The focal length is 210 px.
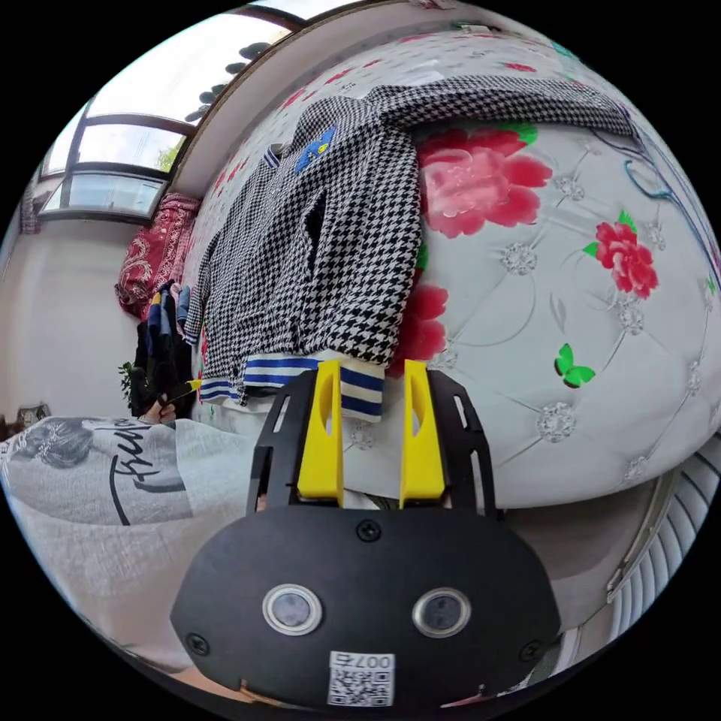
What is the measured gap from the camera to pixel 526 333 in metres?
0.102
